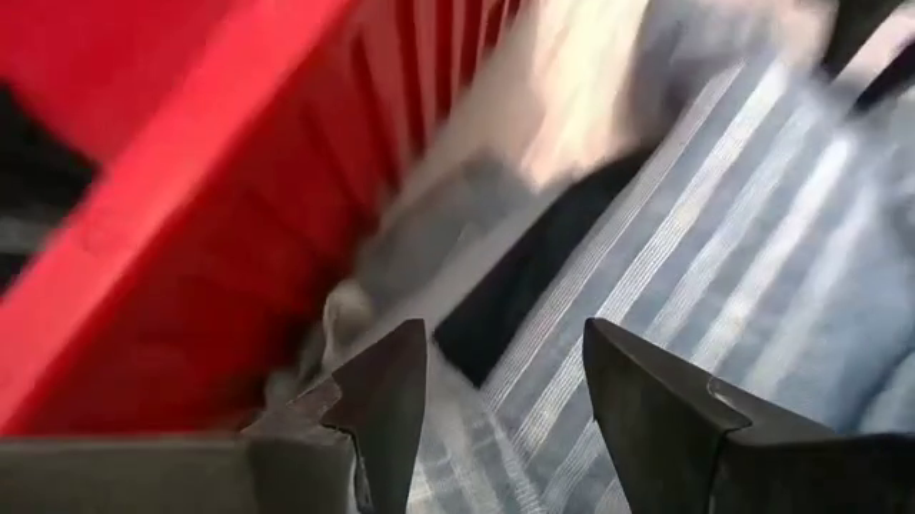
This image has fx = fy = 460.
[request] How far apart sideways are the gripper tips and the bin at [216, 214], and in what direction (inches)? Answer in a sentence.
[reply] The left/right gap between the gripper fingers and the bin at [216, 214] measures 2.8 inches to the left.
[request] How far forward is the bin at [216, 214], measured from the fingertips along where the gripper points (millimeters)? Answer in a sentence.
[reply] The approach depth from the fingertips to the bin at [216, 214] is about 17 millimeters.
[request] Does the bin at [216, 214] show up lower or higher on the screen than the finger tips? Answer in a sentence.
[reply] The bin at [216, 214] is higher in the photo.
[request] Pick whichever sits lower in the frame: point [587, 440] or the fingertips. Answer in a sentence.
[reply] Point [587, 440] is lower in the frame.
